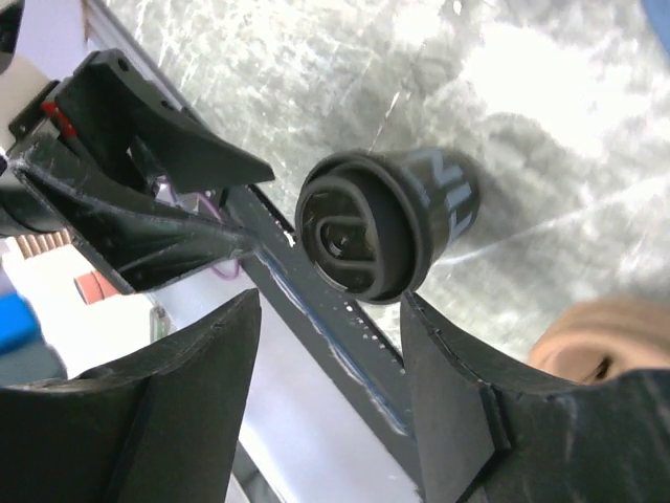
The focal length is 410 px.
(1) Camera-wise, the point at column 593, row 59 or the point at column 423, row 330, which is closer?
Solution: the point at column 423, row 330
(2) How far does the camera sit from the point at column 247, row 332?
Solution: approximately 131 mm
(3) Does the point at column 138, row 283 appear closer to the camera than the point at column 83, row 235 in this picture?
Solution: no
